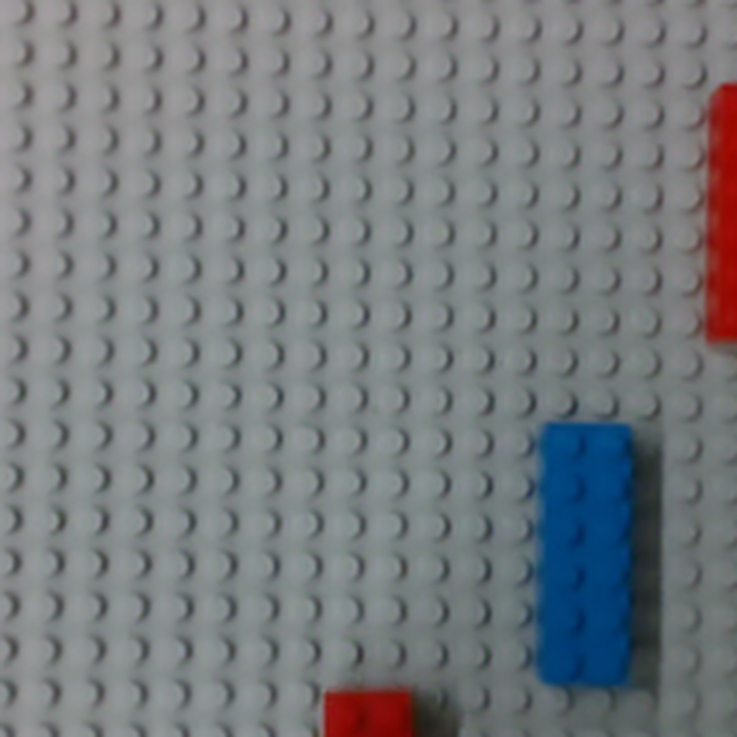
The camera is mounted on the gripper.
Q: If you swept your gaze across the photo from one side edge to the other, which edge, left or right, should you start from to reach the blue brick at pixel [582, 550] as early as possible? Return JSON.
A: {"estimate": "right"}
Q: Would a person facing the camera need to reach to their right to get the blue brick at pixel [582, 550]? Return JSON.
A: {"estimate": "no"}
